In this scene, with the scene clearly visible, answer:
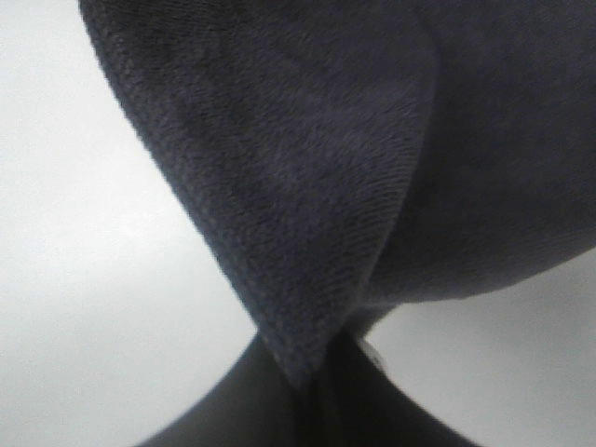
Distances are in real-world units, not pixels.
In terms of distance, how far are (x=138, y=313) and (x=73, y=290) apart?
28 mm

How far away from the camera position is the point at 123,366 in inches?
7.14

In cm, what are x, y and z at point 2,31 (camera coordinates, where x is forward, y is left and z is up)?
(19.0, 12.0, 7.1)

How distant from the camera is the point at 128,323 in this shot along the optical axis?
181 millimetres

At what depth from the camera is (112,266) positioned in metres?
0.183

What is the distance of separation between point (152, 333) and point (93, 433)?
4.8 centimetres

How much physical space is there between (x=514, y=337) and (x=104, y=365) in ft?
0.494

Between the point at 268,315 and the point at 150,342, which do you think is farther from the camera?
the point at 150,342

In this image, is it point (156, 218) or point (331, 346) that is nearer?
point (331, 346)

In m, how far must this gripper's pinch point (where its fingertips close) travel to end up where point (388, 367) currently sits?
0.063

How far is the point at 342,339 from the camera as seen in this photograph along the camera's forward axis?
92mm

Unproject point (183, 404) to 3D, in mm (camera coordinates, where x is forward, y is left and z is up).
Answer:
(183, 44, -77)

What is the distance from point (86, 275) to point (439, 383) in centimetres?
13.8

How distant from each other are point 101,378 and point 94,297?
32 mm

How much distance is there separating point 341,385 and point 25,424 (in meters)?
0.173

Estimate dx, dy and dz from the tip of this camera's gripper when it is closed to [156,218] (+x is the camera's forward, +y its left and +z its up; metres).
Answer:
(0.061, 0.055, 0.027)

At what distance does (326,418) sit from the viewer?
0.220 ft

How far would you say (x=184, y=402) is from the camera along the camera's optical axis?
0.599ft

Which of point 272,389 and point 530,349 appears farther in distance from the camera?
point 530,349

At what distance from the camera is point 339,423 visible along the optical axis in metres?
0.065

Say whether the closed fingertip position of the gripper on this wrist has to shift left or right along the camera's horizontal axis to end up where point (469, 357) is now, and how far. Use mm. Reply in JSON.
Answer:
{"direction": "right", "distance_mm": 59}

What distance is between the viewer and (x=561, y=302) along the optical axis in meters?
0.155

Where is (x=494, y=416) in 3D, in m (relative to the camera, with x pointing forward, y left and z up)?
(0.162, -0.068, -0.072)

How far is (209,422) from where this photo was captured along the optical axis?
65 mm

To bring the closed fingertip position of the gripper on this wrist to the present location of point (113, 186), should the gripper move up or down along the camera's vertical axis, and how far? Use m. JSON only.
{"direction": "up", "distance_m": 0.040}
